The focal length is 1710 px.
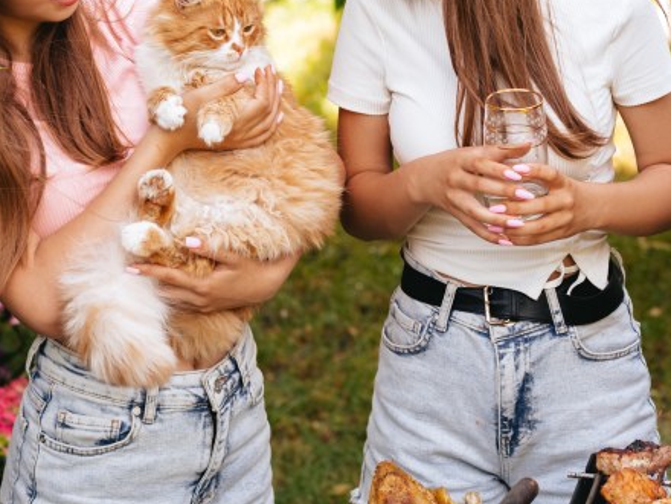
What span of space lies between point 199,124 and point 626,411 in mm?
844

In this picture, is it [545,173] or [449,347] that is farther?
[449,347]

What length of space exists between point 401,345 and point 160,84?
579 mm

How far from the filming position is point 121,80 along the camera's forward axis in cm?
281

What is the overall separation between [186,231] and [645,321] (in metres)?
3.65

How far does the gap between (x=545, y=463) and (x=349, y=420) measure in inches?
119

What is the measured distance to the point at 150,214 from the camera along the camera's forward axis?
8.70ft

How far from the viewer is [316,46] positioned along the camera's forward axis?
8.95 m

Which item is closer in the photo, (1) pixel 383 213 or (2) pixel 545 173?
(2) pixel 545 173

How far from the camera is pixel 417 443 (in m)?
2.82

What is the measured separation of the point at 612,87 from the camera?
277 centimetres

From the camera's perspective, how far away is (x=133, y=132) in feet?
9.16

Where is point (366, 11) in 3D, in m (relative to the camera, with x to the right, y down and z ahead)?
(0.05, -0.40, 2.82)

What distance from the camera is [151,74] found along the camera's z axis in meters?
2.75

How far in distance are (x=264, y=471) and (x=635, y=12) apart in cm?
97

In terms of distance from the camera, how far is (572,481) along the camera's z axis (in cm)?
279

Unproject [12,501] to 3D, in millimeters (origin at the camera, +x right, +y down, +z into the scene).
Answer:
(-500, 387, 2781)

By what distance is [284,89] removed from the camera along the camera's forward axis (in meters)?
2.86

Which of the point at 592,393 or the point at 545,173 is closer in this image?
the point at 545,173

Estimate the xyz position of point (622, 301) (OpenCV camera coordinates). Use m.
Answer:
(0.48, 0.09, 2.87)

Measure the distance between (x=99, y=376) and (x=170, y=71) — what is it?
0.49 m
